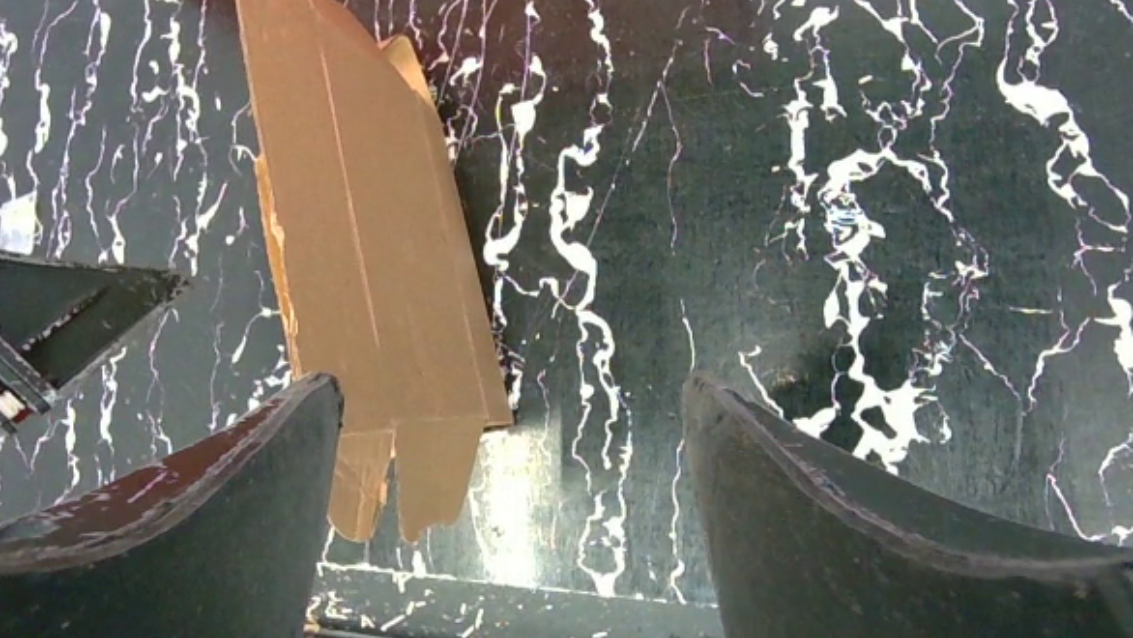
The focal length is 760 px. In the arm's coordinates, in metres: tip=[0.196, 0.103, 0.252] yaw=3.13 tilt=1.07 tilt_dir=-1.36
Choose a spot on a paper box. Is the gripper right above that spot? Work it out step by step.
Paper box: pixel (366, 232)
Where the gripper would land: (707, 410)
Error right in the picture ≈ -0.106 m
Error up in the picture ≈ 0.069 m
Picture right, in the arm's axes = (cos(yaw), sin(yaw)) = (cos(3.13), sin(3.13)) = (-1.000, 0.012)
Picture up, in the arm's axes = (-sin(yaw), cos(yaw)) = (-0.012, -1.000)
Move = error right × picture right + error up × picture up = -0.106 × (-1.000, 0.012) + 0.069 × (-0.012, -1.000) = (0.105, -0.070) m
New position = tip + move = (0.196, 0.103) + (0.105, -0.070) = (0.301, 0.033) m
Distance to move = √(0.105² + (-0.070)²) = 0.126 m
Lined up (within 0.02 m)? 0.126 ≥ 0.02, so no
